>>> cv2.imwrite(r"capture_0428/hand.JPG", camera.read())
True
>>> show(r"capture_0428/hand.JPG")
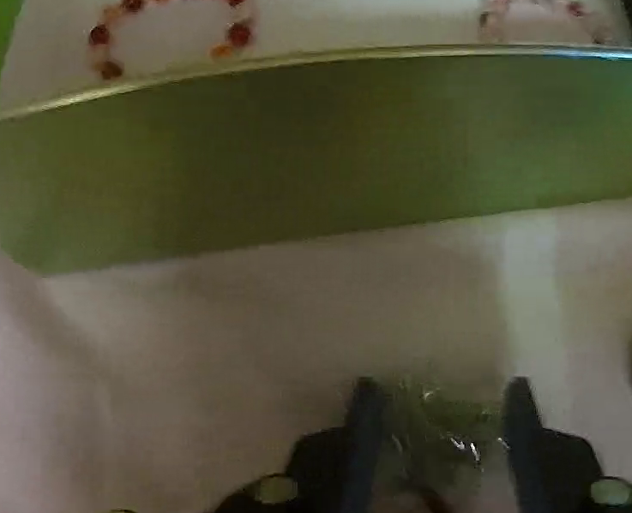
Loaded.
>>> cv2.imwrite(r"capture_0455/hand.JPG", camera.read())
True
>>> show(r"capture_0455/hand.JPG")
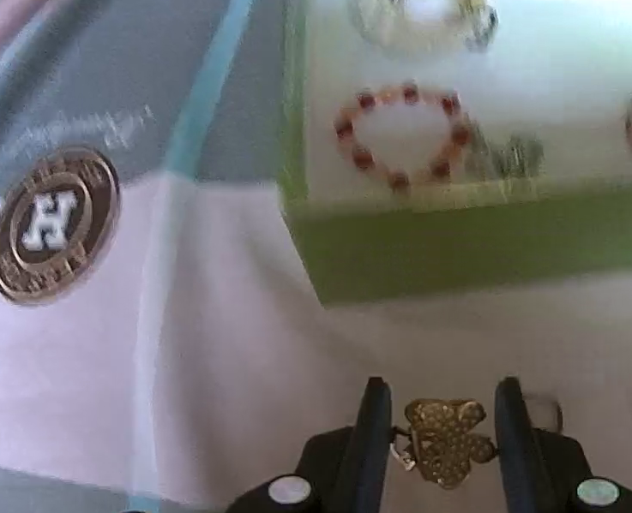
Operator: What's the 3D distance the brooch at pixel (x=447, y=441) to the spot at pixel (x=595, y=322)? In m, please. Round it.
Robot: ~0.10 meters
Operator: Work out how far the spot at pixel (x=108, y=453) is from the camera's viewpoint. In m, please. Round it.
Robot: ~0.19 meters
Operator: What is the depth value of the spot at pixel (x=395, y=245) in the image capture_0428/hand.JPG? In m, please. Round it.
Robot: ~0.14 meters
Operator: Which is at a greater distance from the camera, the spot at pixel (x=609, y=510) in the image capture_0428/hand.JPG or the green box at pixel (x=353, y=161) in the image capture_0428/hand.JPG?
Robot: the green box at pixel (x=353, y=161) in the image capture_0428/hand.JPG
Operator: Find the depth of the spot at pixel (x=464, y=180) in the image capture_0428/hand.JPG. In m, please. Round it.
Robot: ~0.12 meters
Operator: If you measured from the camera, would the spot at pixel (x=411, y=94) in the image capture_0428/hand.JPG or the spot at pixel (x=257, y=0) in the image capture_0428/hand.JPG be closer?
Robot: the spot at pixel (x=411, y=94) in the image capture_0428/hand.JPG
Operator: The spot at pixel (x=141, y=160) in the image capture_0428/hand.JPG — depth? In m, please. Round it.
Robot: ~0.09 meters
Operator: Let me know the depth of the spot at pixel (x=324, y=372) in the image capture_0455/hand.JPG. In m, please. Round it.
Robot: ~0.19 meters
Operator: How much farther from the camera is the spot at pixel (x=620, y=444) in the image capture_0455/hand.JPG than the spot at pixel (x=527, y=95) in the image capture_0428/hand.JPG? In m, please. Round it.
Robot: 0.07 meters
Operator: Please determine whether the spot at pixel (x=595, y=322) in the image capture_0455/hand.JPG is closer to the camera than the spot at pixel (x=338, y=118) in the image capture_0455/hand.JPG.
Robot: yes
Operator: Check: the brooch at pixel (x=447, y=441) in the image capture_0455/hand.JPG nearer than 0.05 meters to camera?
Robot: no
